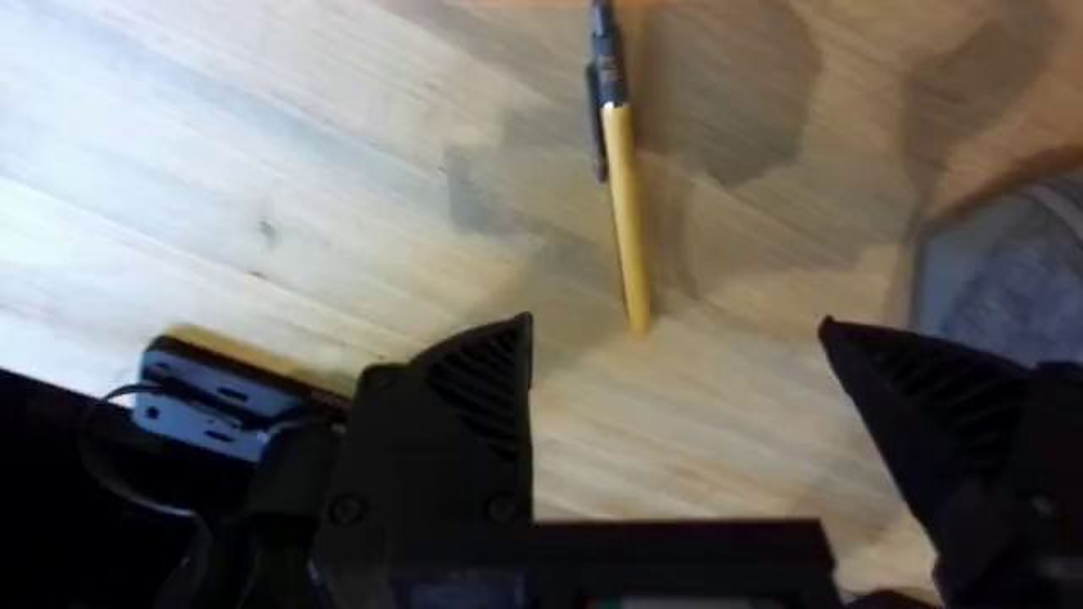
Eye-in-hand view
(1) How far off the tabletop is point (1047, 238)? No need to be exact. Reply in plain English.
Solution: It's 39 millimeters up.
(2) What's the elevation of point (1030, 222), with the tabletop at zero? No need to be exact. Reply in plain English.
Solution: Its height is 31 millimeters.
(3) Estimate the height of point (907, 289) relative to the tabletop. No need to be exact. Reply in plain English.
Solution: Its height is 0 millimeters.
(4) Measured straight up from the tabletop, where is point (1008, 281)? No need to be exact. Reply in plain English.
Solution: It's 40 millimeters up.
